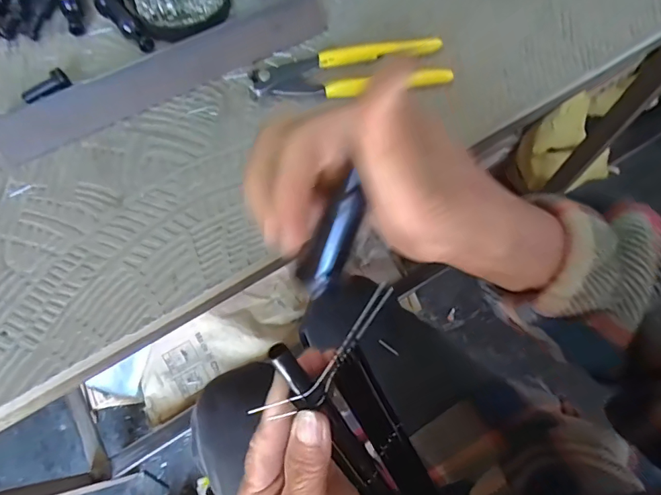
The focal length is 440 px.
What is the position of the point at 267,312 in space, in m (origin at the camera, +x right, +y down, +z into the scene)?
(-0.144, 0.148, 1.010)

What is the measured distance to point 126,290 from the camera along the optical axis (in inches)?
11.93

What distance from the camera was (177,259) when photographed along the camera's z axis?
310 mm

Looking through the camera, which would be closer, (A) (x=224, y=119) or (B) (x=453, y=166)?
(B) (x=453, y=166)

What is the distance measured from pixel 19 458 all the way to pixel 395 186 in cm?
121.7

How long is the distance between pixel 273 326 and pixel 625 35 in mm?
804

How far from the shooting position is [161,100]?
1.209ft

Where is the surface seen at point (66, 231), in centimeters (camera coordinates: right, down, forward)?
(-19.2, -1.2, 32.0)

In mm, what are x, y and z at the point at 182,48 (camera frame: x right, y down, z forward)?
(-127, -170, 378)

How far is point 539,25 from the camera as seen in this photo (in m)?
0.411

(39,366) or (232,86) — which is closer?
(39,366)

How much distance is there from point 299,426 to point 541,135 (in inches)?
41.28

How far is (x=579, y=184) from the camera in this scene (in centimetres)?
107.8

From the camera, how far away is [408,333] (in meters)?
0.536

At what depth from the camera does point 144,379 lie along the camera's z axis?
948 mm

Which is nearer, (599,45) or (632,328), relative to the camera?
(632,328)

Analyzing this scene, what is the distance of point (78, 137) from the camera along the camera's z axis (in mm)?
352

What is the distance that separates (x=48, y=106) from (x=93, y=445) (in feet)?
2.518

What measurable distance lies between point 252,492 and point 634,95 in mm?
876

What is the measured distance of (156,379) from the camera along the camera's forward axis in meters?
0.939

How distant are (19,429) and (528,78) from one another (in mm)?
1217

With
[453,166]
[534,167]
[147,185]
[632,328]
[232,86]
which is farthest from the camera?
[534,167]

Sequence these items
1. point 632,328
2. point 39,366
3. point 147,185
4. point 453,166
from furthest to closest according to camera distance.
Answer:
point 147,185, point 39,366, point 632,328, point 453,166
